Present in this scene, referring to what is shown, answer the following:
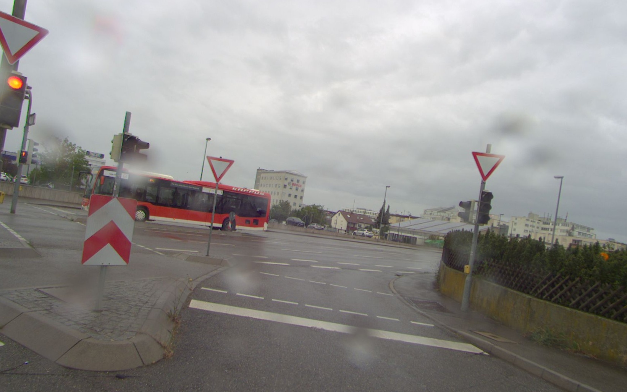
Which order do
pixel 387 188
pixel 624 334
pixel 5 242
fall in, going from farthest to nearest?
1. pixel 387 188
2. pixel 5 242
3. pixel 624 334

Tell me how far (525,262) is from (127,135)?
9349mm

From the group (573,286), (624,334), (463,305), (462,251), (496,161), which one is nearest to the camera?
(624,334)

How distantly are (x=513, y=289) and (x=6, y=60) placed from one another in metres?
10.9

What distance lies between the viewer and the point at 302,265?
14.8m

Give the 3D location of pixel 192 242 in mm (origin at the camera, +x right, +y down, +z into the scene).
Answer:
(-1456, 541, 4486)

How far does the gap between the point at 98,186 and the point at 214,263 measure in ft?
46.0

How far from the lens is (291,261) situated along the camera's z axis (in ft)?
51.9

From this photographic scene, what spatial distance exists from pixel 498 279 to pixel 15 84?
1131 cm

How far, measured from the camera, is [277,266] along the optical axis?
13191 mm

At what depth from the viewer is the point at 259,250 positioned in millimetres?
17917

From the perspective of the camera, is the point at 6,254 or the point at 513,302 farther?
the point at 513,302

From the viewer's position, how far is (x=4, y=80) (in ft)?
20.2

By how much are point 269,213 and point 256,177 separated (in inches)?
683

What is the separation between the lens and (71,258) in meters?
8.14

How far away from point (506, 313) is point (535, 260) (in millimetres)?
1324

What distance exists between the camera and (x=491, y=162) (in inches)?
389

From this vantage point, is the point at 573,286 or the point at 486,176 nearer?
the point at 573,286

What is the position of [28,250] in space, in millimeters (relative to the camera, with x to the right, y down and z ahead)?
(-5868, 1073, 7689)

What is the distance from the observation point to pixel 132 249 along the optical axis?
4.34m

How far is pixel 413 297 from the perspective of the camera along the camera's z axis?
438 inches

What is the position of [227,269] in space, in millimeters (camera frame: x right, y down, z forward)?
(-2331, 1927, 10083)
